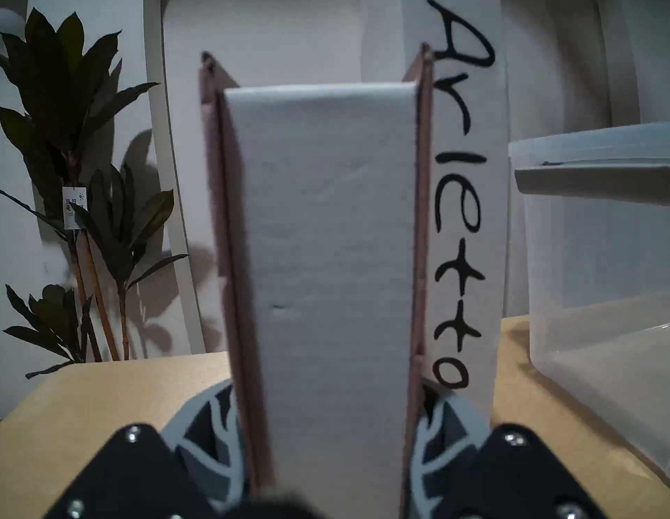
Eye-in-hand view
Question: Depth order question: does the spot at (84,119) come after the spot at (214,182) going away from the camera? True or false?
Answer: True

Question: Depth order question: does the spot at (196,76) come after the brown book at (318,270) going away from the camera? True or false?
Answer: True

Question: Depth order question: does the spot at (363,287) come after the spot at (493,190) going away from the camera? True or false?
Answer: False

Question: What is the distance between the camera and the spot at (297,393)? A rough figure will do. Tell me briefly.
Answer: 8 cm.

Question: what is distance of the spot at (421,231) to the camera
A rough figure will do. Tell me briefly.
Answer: That's 8 cm.

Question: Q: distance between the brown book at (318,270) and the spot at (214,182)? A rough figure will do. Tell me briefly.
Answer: I'd say 3 cm.

